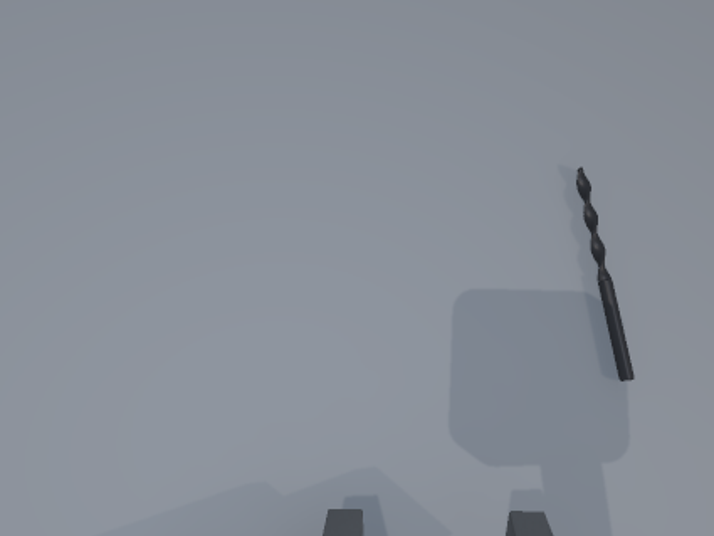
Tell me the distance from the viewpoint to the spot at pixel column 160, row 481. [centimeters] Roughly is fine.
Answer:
Approx. 12 cm.
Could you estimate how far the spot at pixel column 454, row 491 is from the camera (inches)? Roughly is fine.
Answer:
Approx. 5 in.
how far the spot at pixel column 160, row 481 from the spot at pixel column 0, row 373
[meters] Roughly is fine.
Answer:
Approx. 0.04 m.
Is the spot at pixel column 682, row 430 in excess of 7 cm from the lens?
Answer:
Yes.
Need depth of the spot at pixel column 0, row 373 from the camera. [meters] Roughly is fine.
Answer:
Approx. 0.12 m.
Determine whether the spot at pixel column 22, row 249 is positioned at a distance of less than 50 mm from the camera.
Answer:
No.
